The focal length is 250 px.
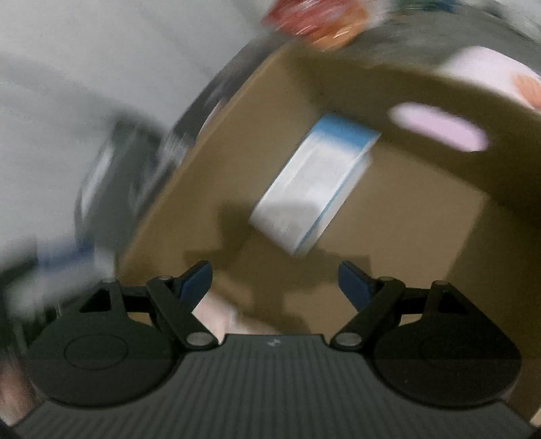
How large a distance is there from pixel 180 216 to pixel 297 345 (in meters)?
0.19

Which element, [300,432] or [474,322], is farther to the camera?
[474,322]

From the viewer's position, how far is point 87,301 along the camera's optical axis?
6.7 centimetres

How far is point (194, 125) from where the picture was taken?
45.0 cm

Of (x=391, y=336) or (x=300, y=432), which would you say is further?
(x=391, y=336)

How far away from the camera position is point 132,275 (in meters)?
0.20

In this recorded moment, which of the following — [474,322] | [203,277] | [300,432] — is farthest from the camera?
[203,277]

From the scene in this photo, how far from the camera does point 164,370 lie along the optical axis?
0.142 ft

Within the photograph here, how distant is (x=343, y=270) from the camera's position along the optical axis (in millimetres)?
120

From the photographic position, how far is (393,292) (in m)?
0.08

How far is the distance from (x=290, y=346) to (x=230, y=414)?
24 millimetres

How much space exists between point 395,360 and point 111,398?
63 millimetres

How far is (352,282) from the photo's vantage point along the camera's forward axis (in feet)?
0.36

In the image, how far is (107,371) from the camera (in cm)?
4.2

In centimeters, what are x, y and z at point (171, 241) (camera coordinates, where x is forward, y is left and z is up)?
(22.0, 9.6, -1.8)

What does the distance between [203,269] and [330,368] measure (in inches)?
3.29

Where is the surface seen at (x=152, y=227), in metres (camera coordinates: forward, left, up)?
(0.199, 0.106, -0.005)

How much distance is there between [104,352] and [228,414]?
35 mm

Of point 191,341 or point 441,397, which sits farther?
point 191,341

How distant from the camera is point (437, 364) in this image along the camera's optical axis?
0.04 meters

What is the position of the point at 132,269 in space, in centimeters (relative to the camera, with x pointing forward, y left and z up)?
(19.6, 12.7, -4.2)

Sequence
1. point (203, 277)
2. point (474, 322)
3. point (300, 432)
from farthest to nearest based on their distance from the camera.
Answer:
point (203, 277) > point (474, 322) > point (300, 432)

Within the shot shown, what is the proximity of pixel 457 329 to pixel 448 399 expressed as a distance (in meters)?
0.03
